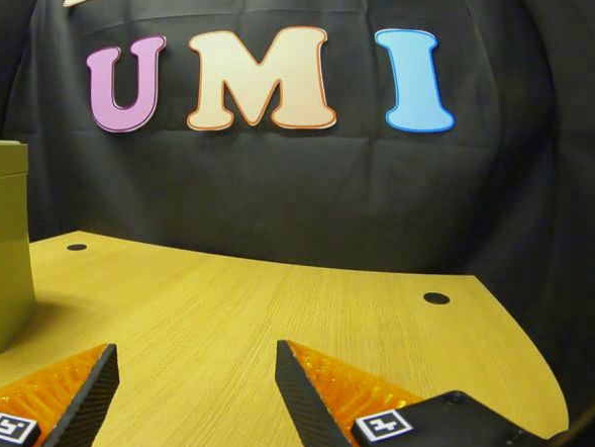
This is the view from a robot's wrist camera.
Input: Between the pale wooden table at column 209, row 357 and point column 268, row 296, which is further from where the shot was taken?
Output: Point column 268, row 296.
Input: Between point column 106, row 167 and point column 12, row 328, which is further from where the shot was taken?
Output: Point column 106, row 167.
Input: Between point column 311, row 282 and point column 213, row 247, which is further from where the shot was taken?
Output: Point column 213, row 247.
